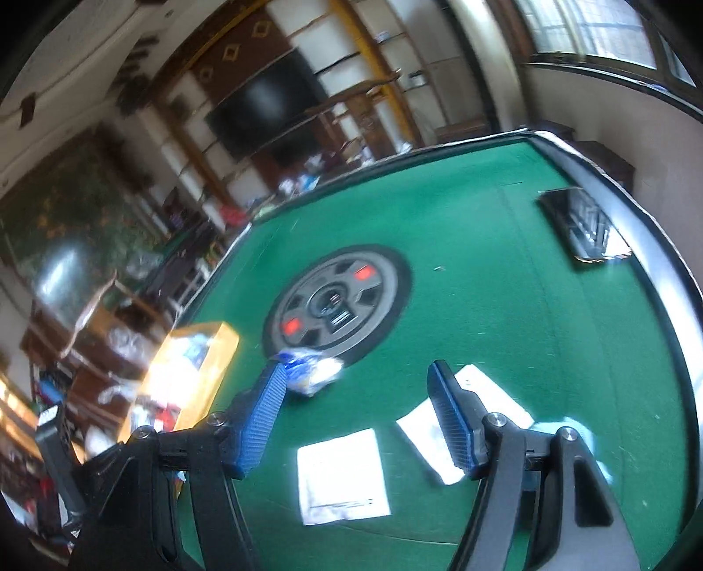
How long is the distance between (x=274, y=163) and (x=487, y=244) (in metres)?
2.64

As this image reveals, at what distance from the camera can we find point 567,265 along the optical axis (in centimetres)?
21.6

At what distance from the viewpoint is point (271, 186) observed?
8.581 feet

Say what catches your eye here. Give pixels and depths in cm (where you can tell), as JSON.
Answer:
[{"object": "green worktop", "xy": [483, 272], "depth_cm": 26.9}, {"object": "yellow box", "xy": [193, 374]}]

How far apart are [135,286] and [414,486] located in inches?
83.44

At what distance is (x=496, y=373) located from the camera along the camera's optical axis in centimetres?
19.2

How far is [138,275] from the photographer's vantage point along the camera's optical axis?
4.965ft

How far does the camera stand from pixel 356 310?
322mm

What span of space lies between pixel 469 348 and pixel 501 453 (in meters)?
0.17

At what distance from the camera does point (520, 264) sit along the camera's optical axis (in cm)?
25.0

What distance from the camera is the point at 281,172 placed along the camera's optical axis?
2.48m

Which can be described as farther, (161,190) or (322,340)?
(161,190)

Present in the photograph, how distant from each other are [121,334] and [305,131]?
2.19m

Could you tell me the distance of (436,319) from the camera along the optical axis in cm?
26.0

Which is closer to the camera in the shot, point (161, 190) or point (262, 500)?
point (262, 500)

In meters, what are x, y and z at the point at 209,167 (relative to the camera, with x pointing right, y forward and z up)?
(-1.613, 2.486, 1.468)

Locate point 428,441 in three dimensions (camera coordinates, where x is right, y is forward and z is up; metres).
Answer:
(0.057, 0.179, -0.109)

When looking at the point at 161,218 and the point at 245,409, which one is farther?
the point at 161,218
